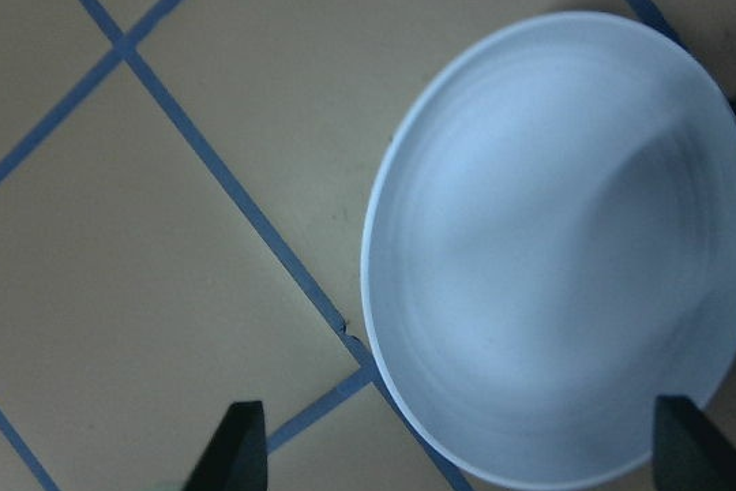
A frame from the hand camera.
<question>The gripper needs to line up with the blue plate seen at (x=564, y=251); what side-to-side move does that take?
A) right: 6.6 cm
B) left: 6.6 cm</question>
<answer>A) right: 6.6 cm</answer>
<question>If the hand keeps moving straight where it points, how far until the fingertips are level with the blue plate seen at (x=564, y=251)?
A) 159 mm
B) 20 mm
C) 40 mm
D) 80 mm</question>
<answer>A) 159 mm</answer>
